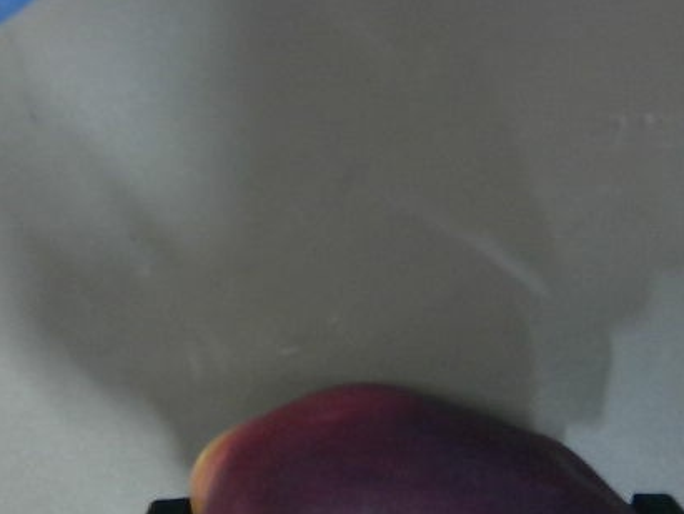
[request] Determine whether the surface at (541, 10) or the surface at (298, 313) is closer to the camera.
1. the surface at (298, 313)
2. the surface at (541, 10)
[reply] 2.
[request] Which sits closer to the camera, the surface at (198, 92) or the surface at (230, 361), in this frame?
1. the surface at (230, 361)
2. the surface at (198, 92)
[reply] 2.
[request] If I drew a straight line from the surface at (541, 10) to the surface at (230, 361), how long would it be?
1. 8.8 centimeters
2. 16.3 centimeters
[reply] 1.
[request] Between the surface at (576, 177) and the surface at (235, 34), how far is it?
1. 6.6 centimeters
2. 13.2 centimeters
[reply] 1.
[request] distance from the surface at (198, 92) to the surface at (608, 84)?
1. 7.1 centimeters
2. 45.4 centimeters
3. 13.2 centimeters
4. 24.5 centimeters
[reply] 1.
[request] Depth reading at the surface at (235, 34)?
1. 18.8 centimeters
2. 27.5 centimeters
3. 12.8 centimeters
4. 8.8 centimeters
[reply] 3.
[request] What's the z-distance of the surface at (608, 84) from the camera?
1. 13.4 centimeters
2. 6.2 centimeters
[reply] 1.
[request] What depth does the camera see the surface at (576, 177) at?
1. 29.9 centimeters
2. 14.1 centimeters
3. 20.6 centimeters
[reply] 2.
